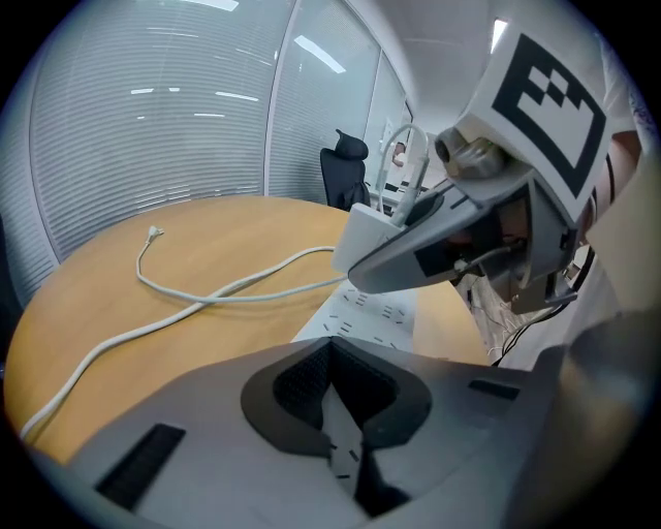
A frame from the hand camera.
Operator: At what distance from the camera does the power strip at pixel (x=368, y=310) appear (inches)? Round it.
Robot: Somewhere near 6 in.
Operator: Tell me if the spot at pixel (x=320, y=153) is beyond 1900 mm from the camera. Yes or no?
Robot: no
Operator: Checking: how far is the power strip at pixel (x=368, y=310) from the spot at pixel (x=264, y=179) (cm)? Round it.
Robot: My estimate is 89 cm.
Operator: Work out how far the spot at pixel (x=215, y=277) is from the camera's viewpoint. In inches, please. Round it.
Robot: The spot at pixel (x=215, y=277) sits about 7 in away.
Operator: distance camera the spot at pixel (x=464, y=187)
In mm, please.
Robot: It's about 68 mm away.
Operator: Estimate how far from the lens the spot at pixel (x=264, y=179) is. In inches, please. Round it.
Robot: Estimated at 30 in.
